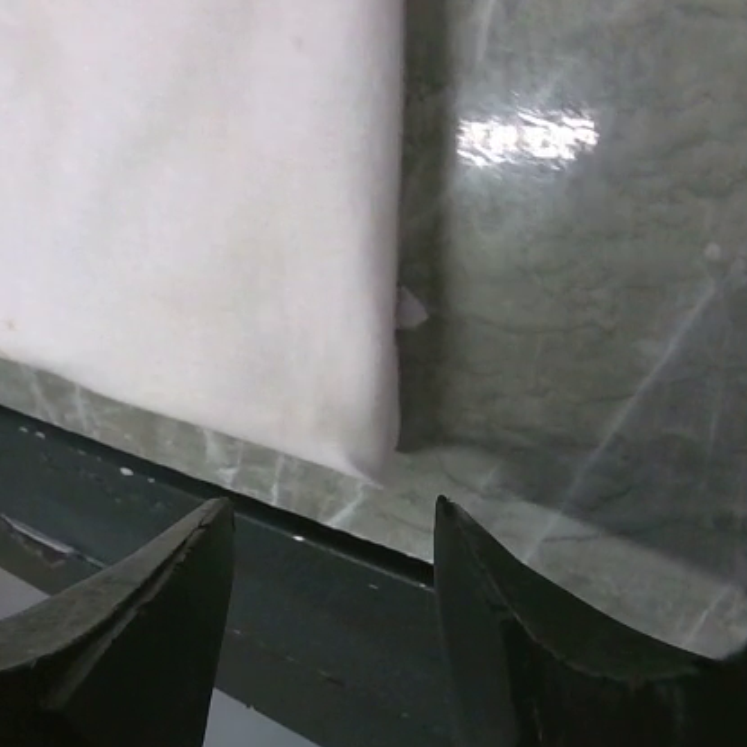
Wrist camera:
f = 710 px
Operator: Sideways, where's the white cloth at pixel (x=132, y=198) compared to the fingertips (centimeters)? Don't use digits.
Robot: left by four centimetres
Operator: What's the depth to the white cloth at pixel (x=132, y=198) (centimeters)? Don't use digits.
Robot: fifteen centimetres
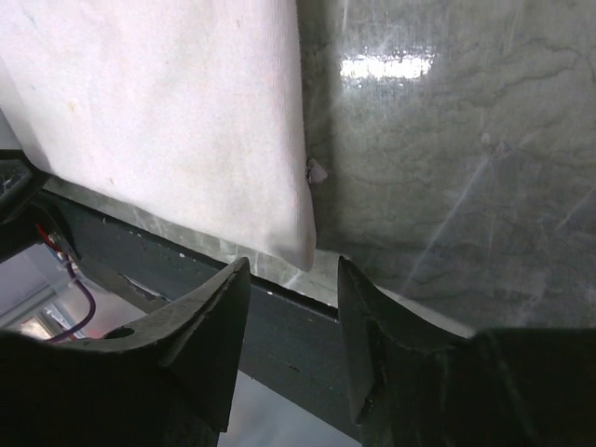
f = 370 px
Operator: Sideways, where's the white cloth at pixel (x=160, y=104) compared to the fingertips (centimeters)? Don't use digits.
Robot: left by five centimetres
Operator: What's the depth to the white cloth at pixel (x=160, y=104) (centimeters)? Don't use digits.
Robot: fourteen centimetres
